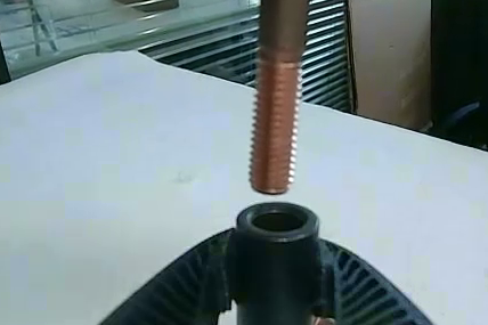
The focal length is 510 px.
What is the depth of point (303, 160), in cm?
47.4
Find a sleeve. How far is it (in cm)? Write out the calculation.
Location: (276, 290)
Edge pixels: (229, 287), (320, 287)
Apparent span = 320 - 229 = 91 px
Physical span: about 2.2 cm
Depth = focal length * physical span / apparent span = 510 * 2.2 / 91 = 12.3 cm
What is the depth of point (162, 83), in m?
0.684
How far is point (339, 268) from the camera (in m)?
0.119
